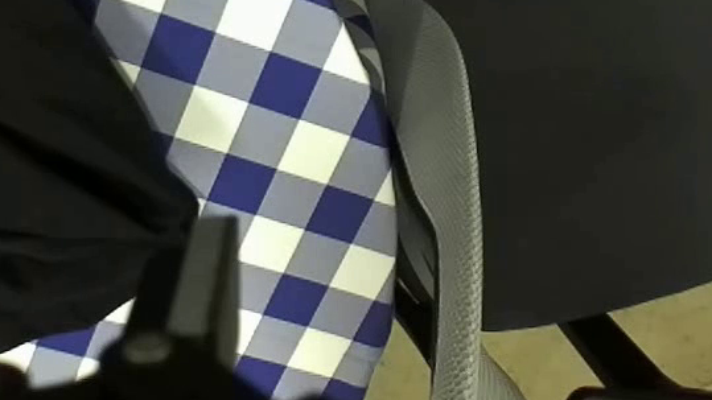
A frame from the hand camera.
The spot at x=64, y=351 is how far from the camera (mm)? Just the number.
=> 776
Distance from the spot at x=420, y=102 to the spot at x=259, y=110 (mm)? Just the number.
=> 116
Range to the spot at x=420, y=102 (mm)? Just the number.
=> 699
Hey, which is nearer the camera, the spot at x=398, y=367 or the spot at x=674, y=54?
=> spot at x=674, y=54
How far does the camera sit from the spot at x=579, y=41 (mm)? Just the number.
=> 994
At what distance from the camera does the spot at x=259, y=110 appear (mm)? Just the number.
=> 685
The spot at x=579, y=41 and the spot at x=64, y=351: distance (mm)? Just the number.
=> 585
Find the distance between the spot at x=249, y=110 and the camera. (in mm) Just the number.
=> 684
